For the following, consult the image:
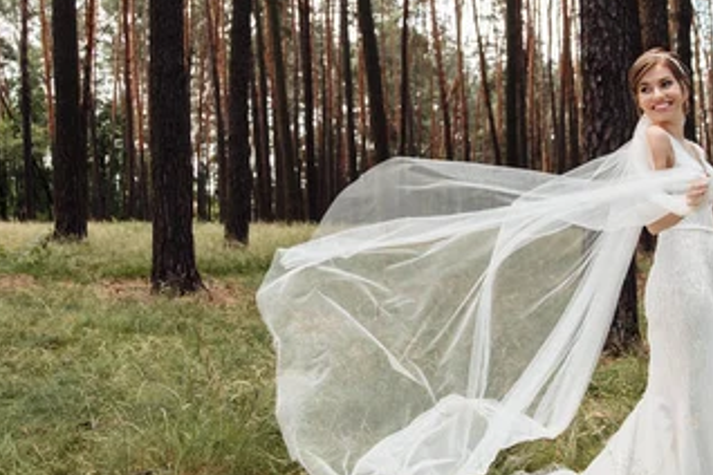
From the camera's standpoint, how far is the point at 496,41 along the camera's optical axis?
35.4m

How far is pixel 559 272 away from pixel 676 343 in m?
0.75

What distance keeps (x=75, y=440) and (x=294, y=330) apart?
1574 mm

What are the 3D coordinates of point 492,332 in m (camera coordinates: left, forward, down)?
(-0.71, 4.04, 0.49)

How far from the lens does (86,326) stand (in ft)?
24.2

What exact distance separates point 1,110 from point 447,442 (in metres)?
35.1

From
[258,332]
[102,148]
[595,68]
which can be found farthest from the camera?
[102,148]

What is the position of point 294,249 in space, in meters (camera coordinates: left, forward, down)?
(0.34, 4.46, 0.06)

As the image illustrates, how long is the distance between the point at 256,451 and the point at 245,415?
0.51 meters

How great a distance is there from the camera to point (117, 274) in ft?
33.3

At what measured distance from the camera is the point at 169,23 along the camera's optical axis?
341 inches

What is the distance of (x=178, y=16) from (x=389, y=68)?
3137 centimetres

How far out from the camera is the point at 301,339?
4.22 meters

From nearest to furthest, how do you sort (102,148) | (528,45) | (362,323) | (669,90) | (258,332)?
(669,90), (362,323), (258,332), (528,45), (102,148)

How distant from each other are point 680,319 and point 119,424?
3.24 meters

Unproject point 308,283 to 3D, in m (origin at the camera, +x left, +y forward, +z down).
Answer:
(0.25, 4.32, 0.24)

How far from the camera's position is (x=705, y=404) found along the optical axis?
11.2 ft

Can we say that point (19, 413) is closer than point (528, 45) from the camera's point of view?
Yes

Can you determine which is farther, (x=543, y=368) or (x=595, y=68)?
(x=595, y=68)

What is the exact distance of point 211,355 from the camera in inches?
248

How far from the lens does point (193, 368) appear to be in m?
5.81

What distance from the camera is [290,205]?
19.3 metres
